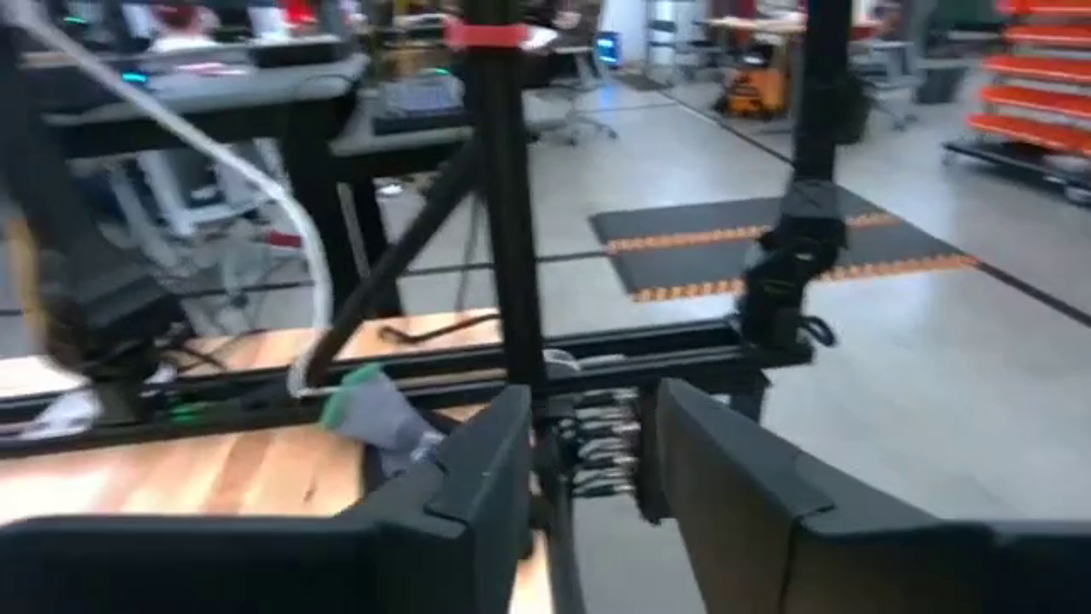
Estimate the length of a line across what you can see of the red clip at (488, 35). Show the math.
Real size ≈ 5.5 cm
Edge pixels: (445, 31), (525, 40)
Size in the image = sqrt((525 - 445)^2 + (40 - 31)^2) = 81 px
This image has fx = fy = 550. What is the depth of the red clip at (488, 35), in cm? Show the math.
Depth = focal length * real size / size in the image = 550 * 5.5 / 81 = 37.3 cm
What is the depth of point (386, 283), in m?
0.457
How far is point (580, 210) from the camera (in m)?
2.993
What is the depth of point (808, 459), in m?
0.071
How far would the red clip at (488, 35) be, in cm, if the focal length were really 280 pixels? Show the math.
Depth = focal length * real size / size in the image = 280 * 5.5 / 81 = 19.0 cm
